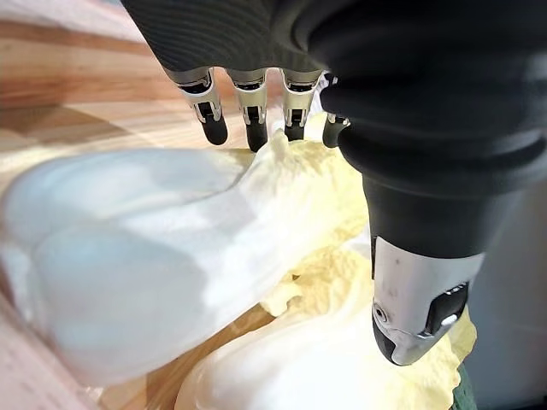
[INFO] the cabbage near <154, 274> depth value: 75 mm
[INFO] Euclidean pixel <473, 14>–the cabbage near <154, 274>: 89 mm
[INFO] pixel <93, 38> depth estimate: 129 mm
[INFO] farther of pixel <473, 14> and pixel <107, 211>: pixel <107, 211>
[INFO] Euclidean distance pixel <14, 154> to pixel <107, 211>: 52 mm
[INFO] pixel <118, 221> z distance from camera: 102 mm
